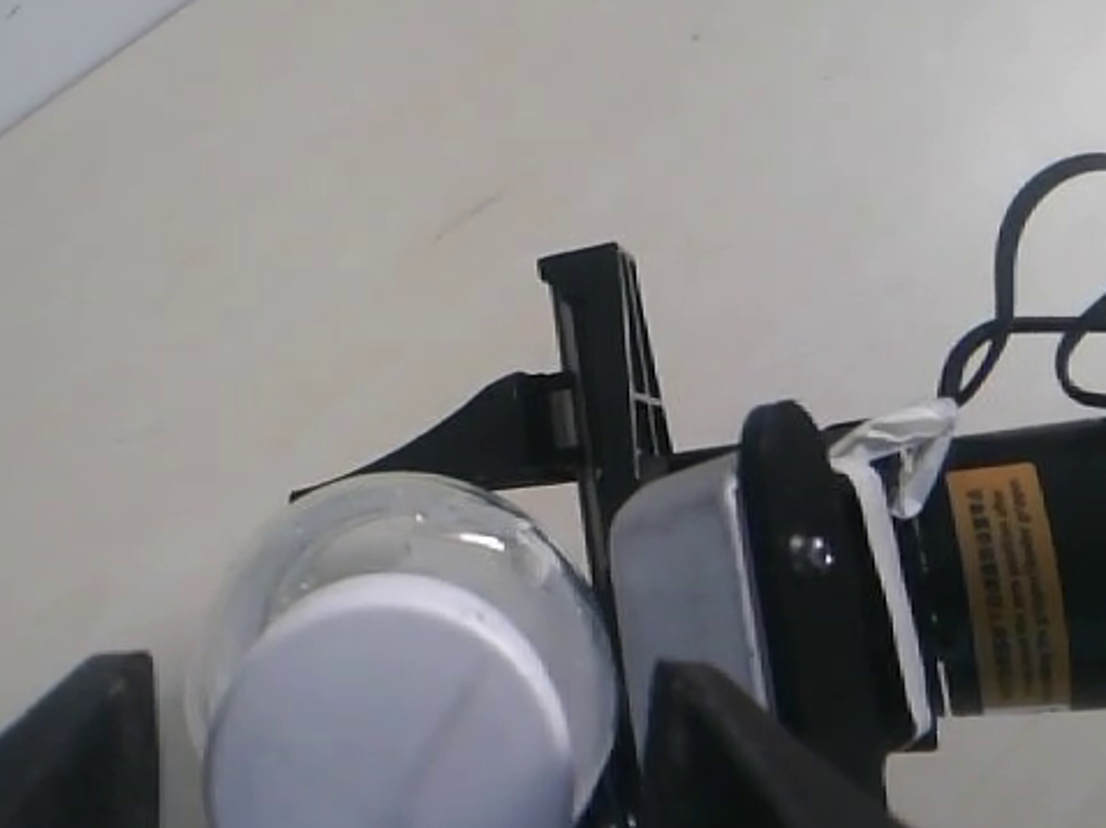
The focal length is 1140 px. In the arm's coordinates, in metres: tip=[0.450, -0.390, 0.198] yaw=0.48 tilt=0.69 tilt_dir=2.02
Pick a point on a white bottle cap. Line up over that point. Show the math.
White bottle cap: pixel (366, 803)
Going straight down, the gripper lands at: (415, 742)
Gap right in the image ~ -0.005 m
Gap up in the image ~ -0.007 m
Image right, in the arm's axes = (cos(yaw), sin(yaw)) = (cos(0.48), sin(0.48)) = (0.887, 0.462)
Image up, in the arm's axes = (-sin(yaw), cos(yaw)) = (-0.462, 0.887)
Move = gap right * image right + gap up * image up = -0.005 * (0.887, 0.462) + (-0.007) * (-0.462, 0.887) = (-0.001, -0.009) m
Target = tip + move = (0.450, -0.390) + (-0.001, -0.009) = (0.449, -0.399) m
Length of the move = sqrt((-0.001)**2 + (-0.009)**2) = 0.009 m
Already lined up (within 0.02 m)? 0.009 < 0.02, so yes
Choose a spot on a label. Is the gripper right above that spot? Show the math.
Label: pixel (1014, 588)
Going straight down, the gripper lands at: (415, 742)
Gap right in the image ~ 0.107 m
Gap up in the image ~ 0.032 m
Image right, in the arm's axes = (cos(yaw), sin(yaw)) = (cos(0.48), sin(0.48)) = (0.887, 0.462)
Image up, in the arm's axes = (-sin(yaw), cos(yaw)) = (-0.462, 0.887)
Move = gap right * image right + gap up * image up = 0.107 * (0.887, 0.462) + 0.032 * (-0.462, 0.887) = (0.080, 0.078) m
Target = tip + move = (0.450, -0.390) + (0.080, 0.078) = (0.530, -0.312) m
Length of the move = sqrt(0.080**2 + 0.078**2) = 0.112 m
Lined up (within 0.02 m)? 0.112 >= 0.02, so no
